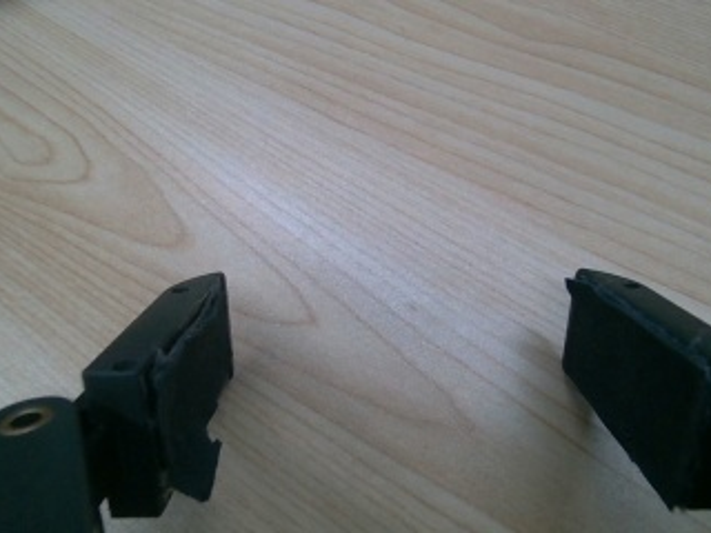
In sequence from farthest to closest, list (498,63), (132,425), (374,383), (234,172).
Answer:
1. (498,63)
2. (234,172)
3. (374,383)
4. (132,425)

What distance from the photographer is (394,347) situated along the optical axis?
0.357ft

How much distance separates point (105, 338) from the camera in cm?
11.1

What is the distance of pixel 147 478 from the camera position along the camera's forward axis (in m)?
0.063

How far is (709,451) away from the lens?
0.061 meters

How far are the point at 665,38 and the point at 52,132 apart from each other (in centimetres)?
19.8

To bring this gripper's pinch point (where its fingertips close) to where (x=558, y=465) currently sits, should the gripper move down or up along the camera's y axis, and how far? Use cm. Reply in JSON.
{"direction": "down", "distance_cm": 3.3}

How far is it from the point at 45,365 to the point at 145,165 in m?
0.059

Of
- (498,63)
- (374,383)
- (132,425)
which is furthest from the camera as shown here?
(498,63)

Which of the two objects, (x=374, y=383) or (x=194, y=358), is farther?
(x=374, y=383)

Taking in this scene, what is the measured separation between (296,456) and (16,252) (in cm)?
8.9

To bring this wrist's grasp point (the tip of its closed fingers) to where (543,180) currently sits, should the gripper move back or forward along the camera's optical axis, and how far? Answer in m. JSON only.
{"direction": "forward", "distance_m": 0.018}

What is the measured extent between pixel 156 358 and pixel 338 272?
60mm

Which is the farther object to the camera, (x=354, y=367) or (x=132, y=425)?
(x=354, y=367)

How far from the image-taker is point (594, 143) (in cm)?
13.7

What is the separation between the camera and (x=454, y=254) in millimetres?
120

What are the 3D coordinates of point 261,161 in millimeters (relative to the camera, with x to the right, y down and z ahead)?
(-26, -30, 136)

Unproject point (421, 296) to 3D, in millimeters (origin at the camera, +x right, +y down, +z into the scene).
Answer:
(16, 7, 115)

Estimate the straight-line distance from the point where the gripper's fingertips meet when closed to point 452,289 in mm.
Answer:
14

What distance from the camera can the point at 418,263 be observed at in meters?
0.119

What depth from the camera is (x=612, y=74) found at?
15.1 centimetres

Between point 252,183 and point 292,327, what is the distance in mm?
44

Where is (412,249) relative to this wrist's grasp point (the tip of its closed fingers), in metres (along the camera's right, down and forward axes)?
(0.004, -0.011, 0.009)

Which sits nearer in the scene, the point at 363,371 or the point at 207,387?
the point at 207,387

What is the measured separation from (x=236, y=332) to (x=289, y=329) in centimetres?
1.2

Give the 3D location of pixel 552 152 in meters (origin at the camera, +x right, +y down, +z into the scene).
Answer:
(0.056, -0.032, 0.136)

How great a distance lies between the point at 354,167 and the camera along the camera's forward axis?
13.4 centimetres
